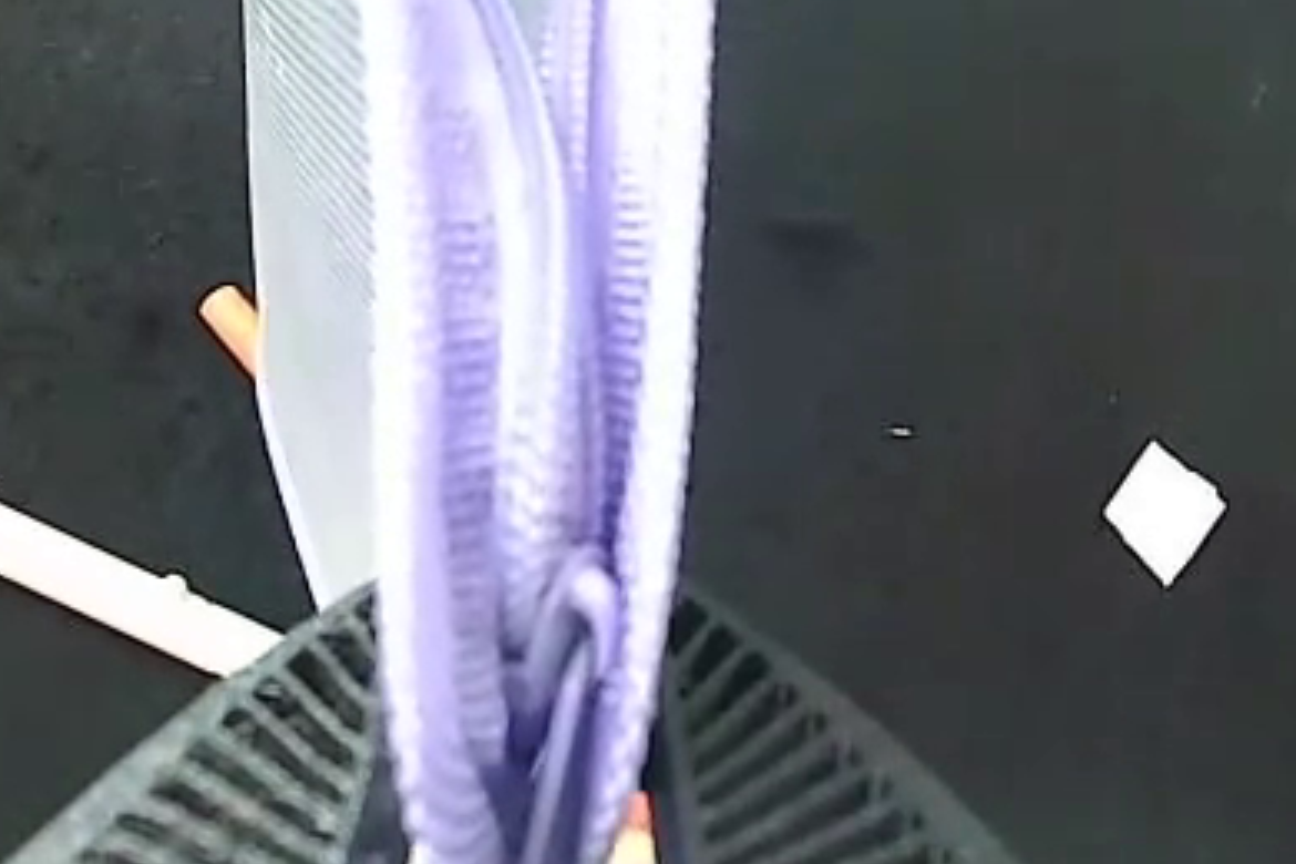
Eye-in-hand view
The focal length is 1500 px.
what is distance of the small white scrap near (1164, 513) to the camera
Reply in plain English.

The small white scrap near (1164, 513) has a depth from the camera of 318 mm.

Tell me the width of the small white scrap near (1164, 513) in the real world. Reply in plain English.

To fit around the small white scrap near (1164, 513), the fingers should spread 20 mm.

